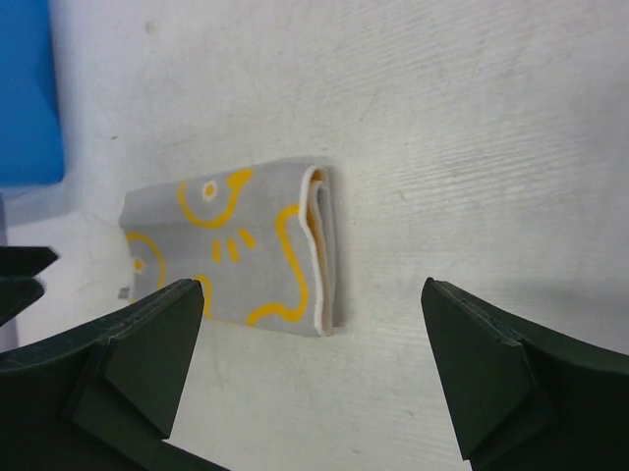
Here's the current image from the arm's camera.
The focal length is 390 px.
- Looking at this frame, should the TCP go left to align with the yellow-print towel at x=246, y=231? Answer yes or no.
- yes
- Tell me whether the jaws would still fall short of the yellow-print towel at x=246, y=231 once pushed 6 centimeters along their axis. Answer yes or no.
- yes
